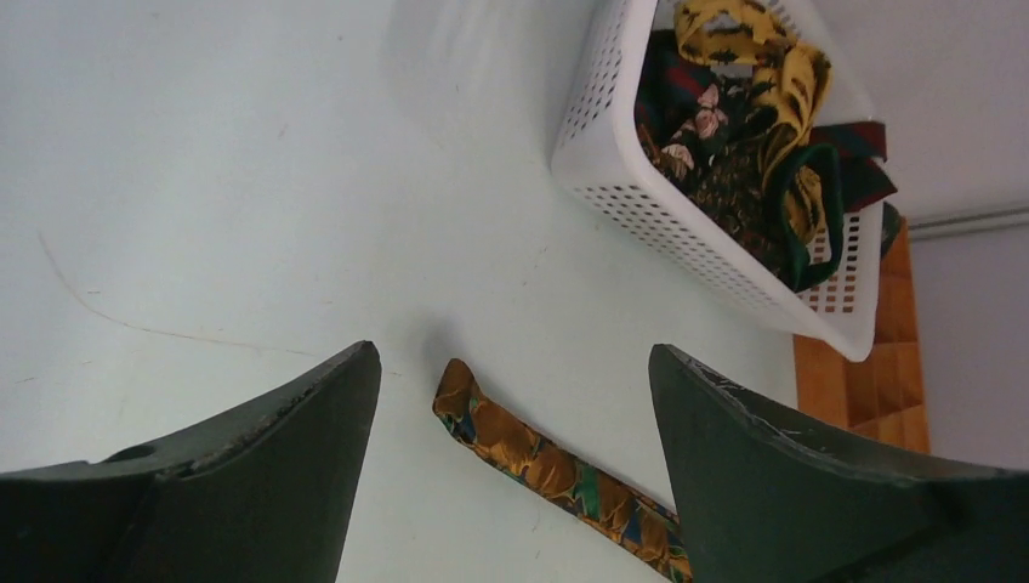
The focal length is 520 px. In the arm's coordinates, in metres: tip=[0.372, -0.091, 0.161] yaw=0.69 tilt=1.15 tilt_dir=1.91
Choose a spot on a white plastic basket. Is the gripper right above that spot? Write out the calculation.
White plastic basket: pixel (602, 167)
Where the gripper would land: (332, 362)
Gap right in the image ≈ 0.130 m
Gap up in the image ≈ 0.115 m
Image right, in the arm's axes = (cos(yaw), sin(yaw)) = (cos(0.69), sin(0.69)) = (0.771, 0.637)
Image up, in the arm's axes = (-sin(yaw), cos(yaw)) = (-0.637, 0.771)
Move = gap right · image right + gap up · image up = 0.130 · (0.771, 0.637) + 0.115 · (-0.637, 0.771) = (0.027, 0.171) m
Goal = tip + move = (0.372, -0.091) + (0.027, 0.171) = (0.399, 0.080) m
Length of the move = √(0.027² + 0.171²) = 0.173 m
Lined up (within 0.02 m)? 0.173 ≥ 0.02, so no
